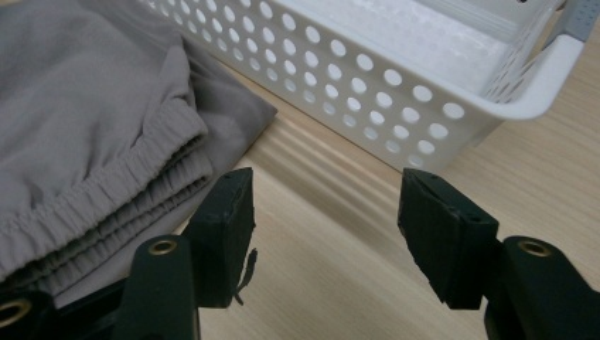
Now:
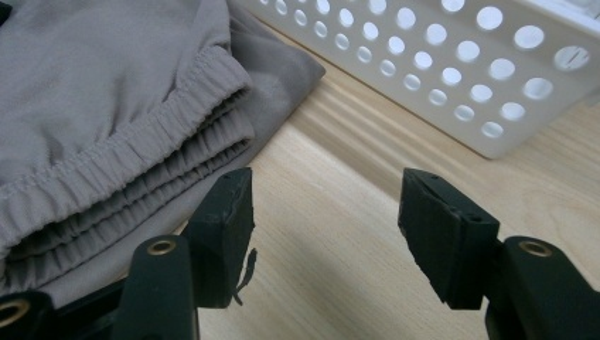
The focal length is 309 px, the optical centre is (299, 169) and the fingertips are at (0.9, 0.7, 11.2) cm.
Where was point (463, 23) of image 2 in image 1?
[375, 79]
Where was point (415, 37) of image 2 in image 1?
[344, 86]
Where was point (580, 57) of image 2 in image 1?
[459, 111]
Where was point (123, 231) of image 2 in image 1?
[98, 262]
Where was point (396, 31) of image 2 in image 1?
[329, 81]
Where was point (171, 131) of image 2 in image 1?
[137, 174]
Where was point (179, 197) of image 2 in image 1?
[147, 229]
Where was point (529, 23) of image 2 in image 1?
[420, 84]
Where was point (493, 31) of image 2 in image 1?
[397, 87]
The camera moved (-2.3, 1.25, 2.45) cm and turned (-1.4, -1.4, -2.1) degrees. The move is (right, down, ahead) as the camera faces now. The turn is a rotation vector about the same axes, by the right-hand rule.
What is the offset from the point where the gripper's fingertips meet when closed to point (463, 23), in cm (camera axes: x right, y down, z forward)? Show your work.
Same point in image 1: (375, 79)
Lens distortion: small
Corrected for the turn = (375, 79) rotated by (1.4, 1.4, 2.1) degrees = (387, 73)
Disparity in x = 387 - 463 = -76 px
Pixels from centre = 387 - 299 = 88 px
Depth = (focal length * move right - pixels from centre * move ahead) / disparity = (309 * (-2.3) - 88 * 2.45) / (-76) = (-710.7 - 215.6) / (-76) = -926.3 / (-76) = 12.2 cm
Right of the camera = (x - centre x) * depth / focal length = (463 - 299) * 12.2 / 309 = 6.5 cm
Down from the camera = (y - centre y) * depth / focal length = (23 - 169) * 12.2 / 309 = -5.8 cm
Offset = (right, down, depth) - fingertips = (6.5, -5.8, 12.2) - (0.9, 0.7, 11.2) = (5.6, -6.5, 1.0) cm
If I closed now, would that point be between the fingertips? no
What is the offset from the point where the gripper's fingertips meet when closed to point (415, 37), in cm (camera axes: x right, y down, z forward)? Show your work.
Same point in image 1: (344, 86)
Lens distortion: small
Corrected for the turn = (344, 86) rotated by (1.4, 1.4, 2.1) degrees = (355, 79)
Disparity in x = 355 - 415 = -60 px
Pixels from centre = 355 - 299 = 56 px
Depth = (focal length * move right - pixels from centre * move ahead) / disparity = (309 * (-2.3) - 56 * 2.45) / (-60) = (-710.7 - 137.2) / (-60) = -847.9 / (-60) = 14.1 cm
Right of the camera = (x - centre x) * depth / focal length = (415 - 299) * 14.1 / 309 = 5.3 cm
Down from the camera = (y - centre y) * depth / focal length = (37 - 169) * 14.1 / 309 = -6.0 cm
Offset = (right, down, depth) - fingertips = (5.3, -6.0, 14.1) - (0.9, 0.7, 11.2) = (4.4, -6.7, 2.9) cm
If I closed now, would that point be between the fingertips? no
